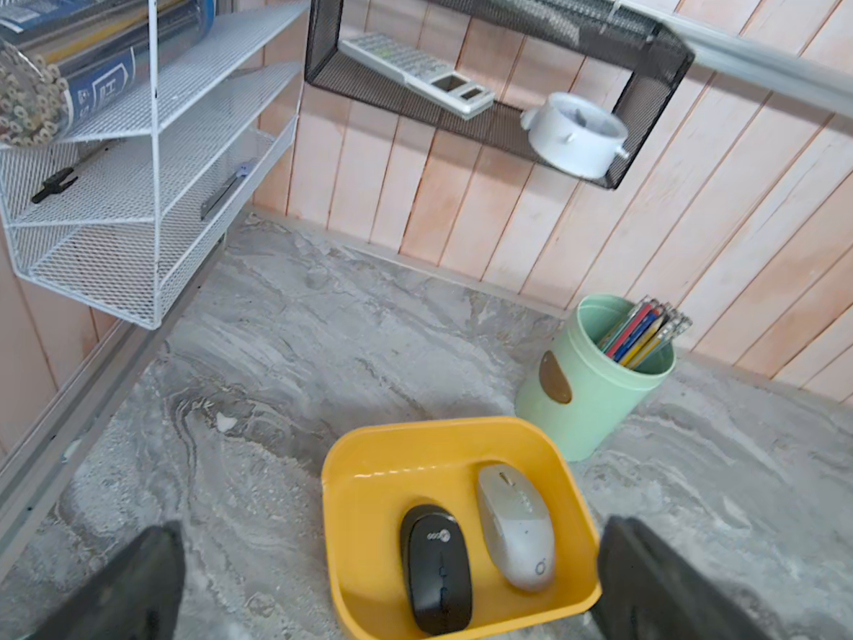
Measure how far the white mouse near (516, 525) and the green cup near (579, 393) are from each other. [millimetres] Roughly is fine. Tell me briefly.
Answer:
My estimate is 133mm.
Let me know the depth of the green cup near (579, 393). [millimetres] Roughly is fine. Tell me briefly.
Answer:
Roughly 482mm from the viewpoint.
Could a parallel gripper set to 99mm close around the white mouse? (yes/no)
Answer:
yes
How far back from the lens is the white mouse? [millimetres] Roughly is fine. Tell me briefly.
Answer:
It's about 434mm away.
